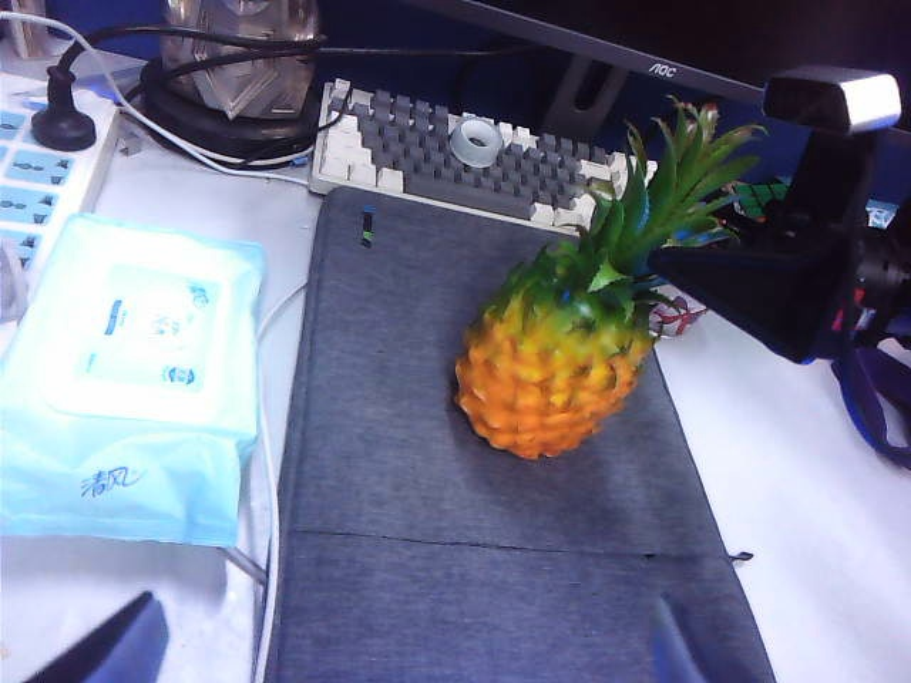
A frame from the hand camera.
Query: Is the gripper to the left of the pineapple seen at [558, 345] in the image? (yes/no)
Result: Yes
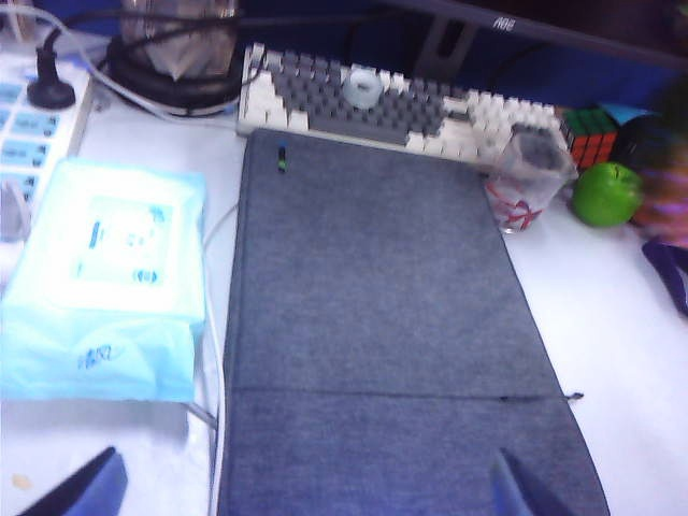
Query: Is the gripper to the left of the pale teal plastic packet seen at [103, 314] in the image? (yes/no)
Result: No
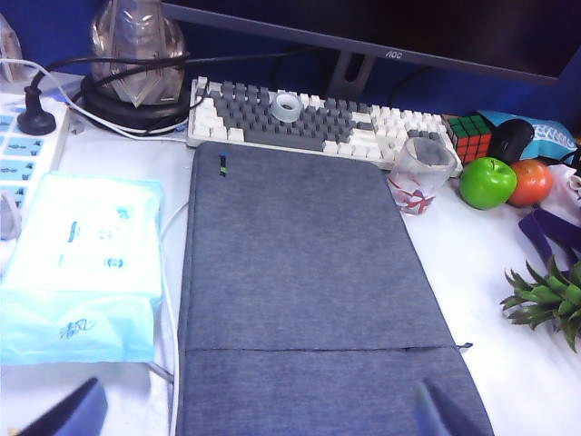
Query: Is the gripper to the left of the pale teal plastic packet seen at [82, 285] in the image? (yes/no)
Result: No
